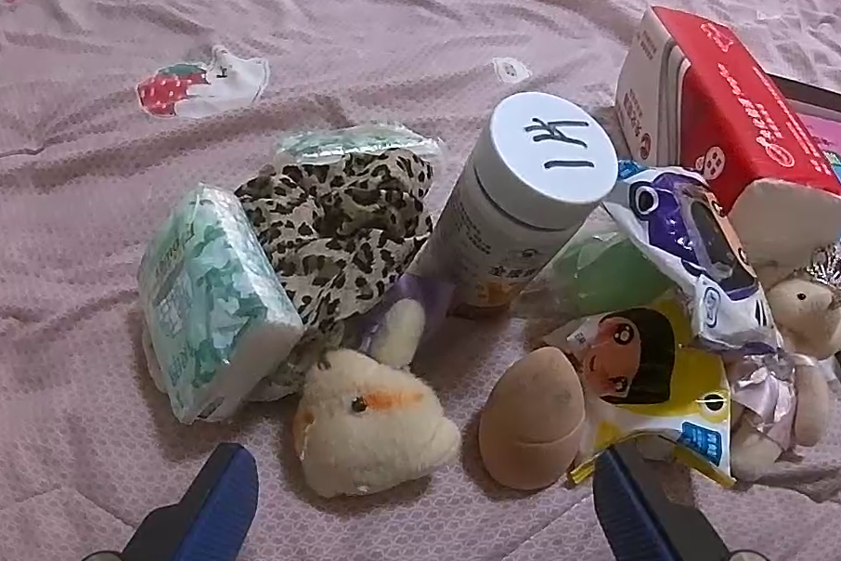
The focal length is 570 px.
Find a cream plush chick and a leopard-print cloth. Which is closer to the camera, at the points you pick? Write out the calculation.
Cream plush chick: pixel (367, 423), depth ≈ 18.4 cm
Leopard-print cloth: pixel (336, 224), depth ≈ 21.4 cm
Compare the depths: 18.4 < 21.4
Closer to the camera: cream plush chick
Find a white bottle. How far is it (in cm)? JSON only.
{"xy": [524, 203], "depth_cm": 18.1}
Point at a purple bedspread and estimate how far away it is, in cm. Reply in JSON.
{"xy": [343, 18], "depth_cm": 41.5}
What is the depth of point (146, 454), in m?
0.19
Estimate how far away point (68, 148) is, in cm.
29.2
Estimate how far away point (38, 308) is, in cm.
21.9
